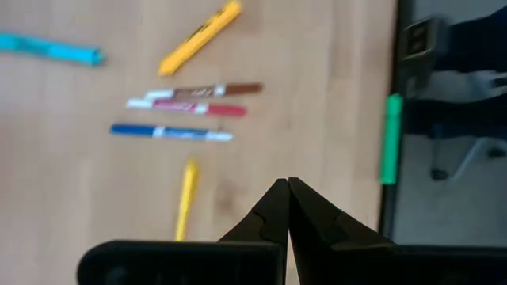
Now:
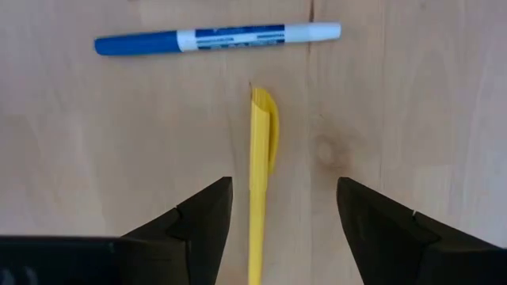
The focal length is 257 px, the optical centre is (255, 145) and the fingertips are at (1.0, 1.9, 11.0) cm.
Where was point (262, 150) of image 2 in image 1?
[188, 191]
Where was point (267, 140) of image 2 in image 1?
[191, 186]
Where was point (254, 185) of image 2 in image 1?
[181, 209]
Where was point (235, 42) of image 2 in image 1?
[182, 136]
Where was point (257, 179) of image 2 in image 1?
[184, 205]
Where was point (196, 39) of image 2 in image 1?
[163, 132]
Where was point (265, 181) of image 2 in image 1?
[188, 207]
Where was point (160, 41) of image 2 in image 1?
[143, 131]
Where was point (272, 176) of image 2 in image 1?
[192, 205]
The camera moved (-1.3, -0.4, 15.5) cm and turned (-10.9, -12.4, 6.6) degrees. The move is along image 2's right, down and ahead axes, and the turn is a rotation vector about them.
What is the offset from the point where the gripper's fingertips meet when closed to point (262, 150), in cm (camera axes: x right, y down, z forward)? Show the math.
In image 1: (188, 191)
Lens distortion: small, but there's too little parallax to triangulate reliably
Estimated depth ~ 14.6 cm
Right of the camera = (x - centre x) * depth / focal length = (262 - 255) * 14.6 / 257 = 0.4 cm
Down from the camera = (y - centre y) * depth / focal length = (150 - 145) * 14.6 / 257 = 0.3 cm
From the fingertips = (right, down, depth) - fingertips = (0.4, 0.3, 14.6) - (1.0, 1.9, 11.0) = (-0.6, -1.6, 3.6) cm
Between the fingers? no
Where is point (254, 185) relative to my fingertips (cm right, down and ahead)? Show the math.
In image 1: (181, 209)
Lens distortion: small
With the camera's turn undone = (181, 209) rotated by (10.9, 12.4, -6.6) degrees = (244, 162)
Shift in y = 162 - 185 = -23 px
Pixels from centre = 162 - 145 = 17 px
Depth = (focal length * move down - pixels from centre * move ahead) / shift = (257 * (-0.4) - 17 * 15.5) / (-23) = (-102.8 - 263.5) / (-23) = -366.3 / (-23) = 15.9 cm
Right of the camera = (x - centre x) * depth / focal length = (254 - 255) * 15.9 / 257 = -0.1 cm
Down from the camera = (y - centre y) * depth / focal length = (185 - 145) * 15.9 / 257 = 2.5 cm
From the fingertips = (right, down, depth) - fingertips = (-0.1, 2.5, 15.9) - (1.0, 1.9, 11.0) = (-1.1, 0.6, 4.9) cm
Between the fingers? no
